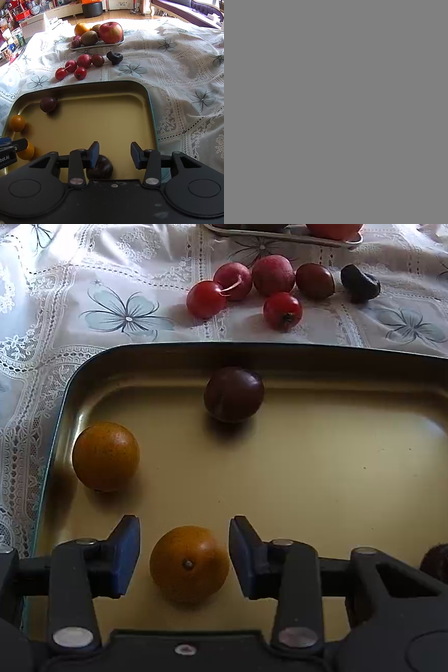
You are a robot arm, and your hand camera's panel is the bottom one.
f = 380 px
> the glossy dark purple plum seen at 232,393, width
Just about 3.6 centimetres.
> Quick one: the glossy dark purple plum seen at 232,393 or the small dimpled orange citrus seen at 190,563, which is farther out from the camera?
That would be the glossy dark purple plum.
